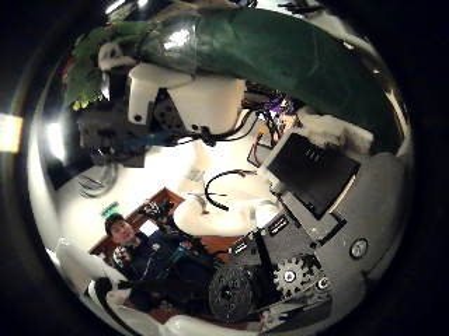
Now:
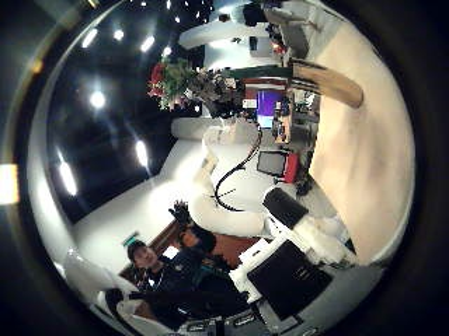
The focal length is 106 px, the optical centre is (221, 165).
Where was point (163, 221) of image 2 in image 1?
[143, 194]
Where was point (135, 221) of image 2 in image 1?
[115, 191]
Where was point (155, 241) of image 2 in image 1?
[133, 214]
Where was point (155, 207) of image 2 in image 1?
[137, 179]
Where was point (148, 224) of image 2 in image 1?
[127, 195]
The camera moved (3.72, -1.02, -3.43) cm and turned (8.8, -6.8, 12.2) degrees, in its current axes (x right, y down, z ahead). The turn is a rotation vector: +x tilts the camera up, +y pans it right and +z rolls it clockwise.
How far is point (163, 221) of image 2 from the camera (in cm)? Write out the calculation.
Match in image 1: (143, 194)
Lens distortion: too large to triangulate
Depth by eye ≈ 129.8 cm
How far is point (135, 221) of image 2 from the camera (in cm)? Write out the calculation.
Match in image 1: (115, 191)
Lens distortion: too large to triangulate
Depth by eye ≈ 118.4 cm
